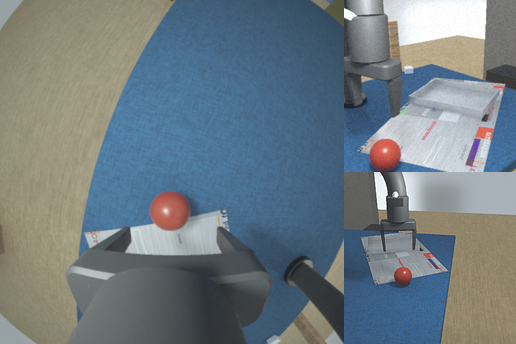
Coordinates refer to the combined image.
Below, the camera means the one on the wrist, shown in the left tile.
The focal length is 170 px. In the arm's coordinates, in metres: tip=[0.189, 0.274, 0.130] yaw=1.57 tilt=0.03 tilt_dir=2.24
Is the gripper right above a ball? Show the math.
Ball: pixel (170, 211)
Spot straight below the gripper: (174, 215)
Gap right in the picture ≈ -0.007 m
Gap up in the picture ≈ 0.007 m
Picture right, in the arm's axes = (cos(yaw), sin(yaw)) = (cos(1.57), sin(1.57)) = (0.001, 1.000)
Picture up, in the arm's axes = (-sin(yaw), cos(yaw)) = (-1.000, 0.001)
Move = gap right × picture right + gap up × picture up = -0.007 × (0.001, 1.000) + 0.007 × (-1.000, 0.001) = (-0.007, -0.007) m
New position = tip + move = (0.189, 0.274) + (-0.007, -0.007) = (0.182, 0.267) m
Length of the move = √((-0.007)² + (-0.007)²) = 0.010 m
Lined up (within 0.02 m)? 0.010 < 0.02, so yes
